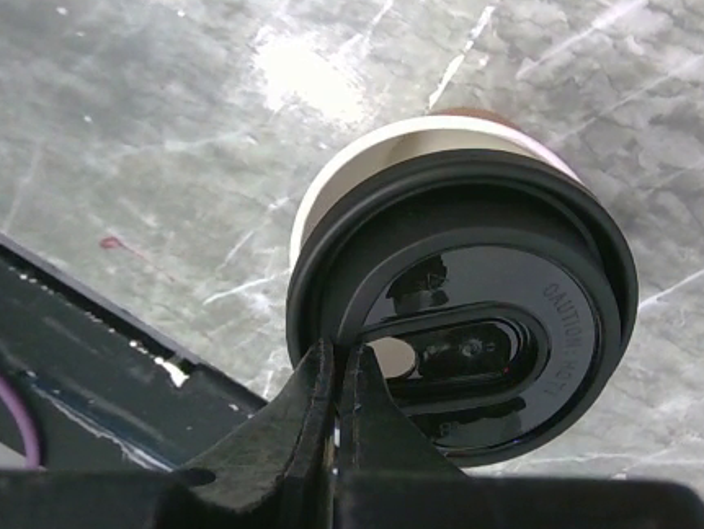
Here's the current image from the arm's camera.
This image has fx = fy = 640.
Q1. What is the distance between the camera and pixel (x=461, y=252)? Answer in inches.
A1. 5.5in.

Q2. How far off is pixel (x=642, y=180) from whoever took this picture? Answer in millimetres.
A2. 244mm.

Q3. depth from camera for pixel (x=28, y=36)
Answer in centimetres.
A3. 27.9cm.

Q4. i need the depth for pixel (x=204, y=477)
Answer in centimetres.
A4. 7.1cm.

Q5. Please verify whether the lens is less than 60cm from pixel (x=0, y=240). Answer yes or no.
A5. Yes.

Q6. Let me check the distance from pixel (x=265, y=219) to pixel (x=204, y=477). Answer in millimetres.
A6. 223mm.

